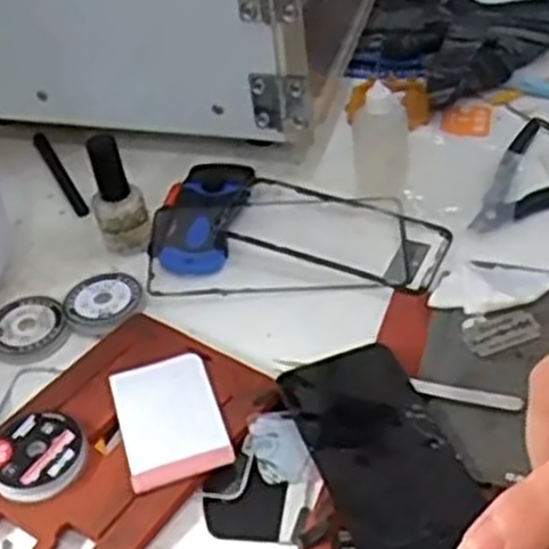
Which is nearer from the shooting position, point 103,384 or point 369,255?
point 103,384

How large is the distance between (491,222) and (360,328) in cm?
11.7

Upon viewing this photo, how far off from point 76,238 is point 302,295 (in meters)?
0.167

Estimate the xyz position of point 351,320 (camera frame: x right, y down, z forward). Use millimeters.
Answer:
(44, 26, 516)

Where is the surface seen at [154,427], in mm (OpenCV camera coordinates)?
(-61, 78, 464)

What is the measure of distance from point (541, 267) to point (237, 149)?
0.228 meters

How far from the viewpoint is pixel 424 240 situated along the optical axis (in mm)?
562

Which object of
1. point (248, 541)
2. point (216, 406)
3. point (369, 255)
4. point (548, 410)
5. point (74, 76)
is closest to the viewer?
point (548, 410)

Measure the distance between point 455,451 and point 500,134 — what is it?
28.4 cm

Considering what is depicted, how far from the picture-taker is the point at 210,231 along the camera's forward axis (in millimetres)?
572

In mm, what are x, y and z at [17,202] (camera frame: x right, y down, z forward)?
(-178, -50, 642)

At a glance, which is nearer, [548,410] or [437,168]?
[548,410]

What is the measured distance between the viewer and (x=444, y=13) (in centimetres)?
72.0

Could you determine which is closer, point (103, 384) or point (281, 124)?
point (103, 384)

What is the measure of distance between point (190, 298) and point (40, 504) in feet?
0.503

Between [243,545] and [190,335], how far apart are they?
5.46 inches

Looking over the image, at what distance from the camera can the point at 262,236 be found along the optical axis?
22.27 inches

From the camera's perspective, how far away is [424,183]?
58.0 cm

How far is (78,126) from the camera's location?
66.7 centimetres

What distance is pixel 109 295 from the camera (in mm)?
546

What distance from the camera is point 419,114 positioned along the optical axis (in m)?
0.656

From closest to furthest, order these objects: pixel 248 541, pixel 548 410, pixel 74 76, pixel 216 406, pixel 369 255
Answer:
pixel 548 410 < pixel 248 541 < pixel 216 406 < pixel 369 255 < pixel 74 76

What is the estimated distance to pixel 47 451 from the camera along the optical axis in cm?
45.3
